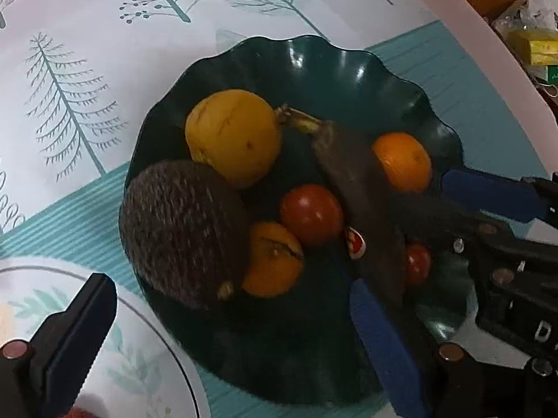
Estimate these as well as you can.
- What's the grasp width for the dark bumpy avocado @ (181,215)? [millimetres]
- approx. 56 mm
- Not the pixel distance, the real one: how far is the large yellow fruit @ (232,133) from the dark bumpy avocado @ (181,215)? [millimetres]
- approx. 53 mm
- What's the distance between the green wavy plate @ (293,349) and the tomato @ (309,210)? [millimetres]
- approx. 79 mm
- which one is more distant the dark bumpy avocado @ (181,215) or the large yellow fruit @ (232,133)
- the large yellow fruit
